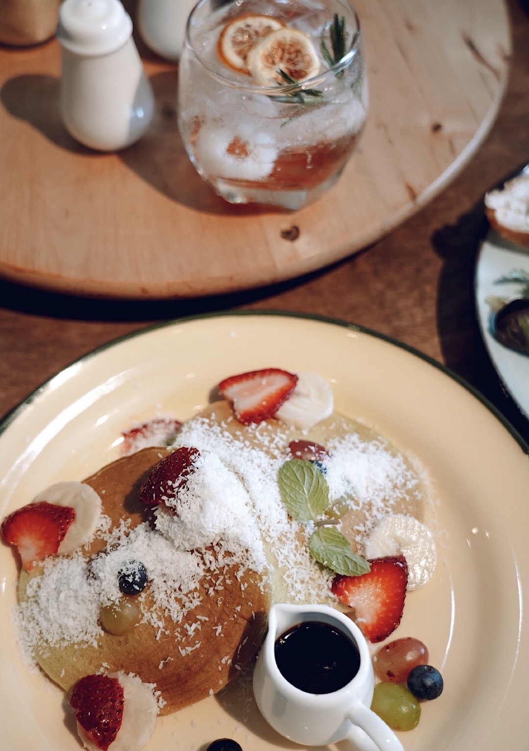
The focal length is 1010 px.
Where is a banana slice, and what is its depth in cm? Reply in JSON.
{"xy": [404, 545], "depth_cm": 42.7}
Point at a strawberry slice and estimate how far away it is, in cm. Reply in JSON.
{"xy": [376, 595], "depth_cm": 41.1}
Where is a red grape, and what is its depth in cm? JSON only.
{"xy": [399, 659], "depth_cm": 40.5}
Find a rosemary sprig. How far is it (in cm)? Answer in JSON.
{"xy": [335, 43], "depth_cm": 47.5}
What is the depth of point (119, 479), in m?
0.43
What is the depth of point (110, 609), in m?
0.40
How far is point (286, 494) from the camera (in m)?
0.43
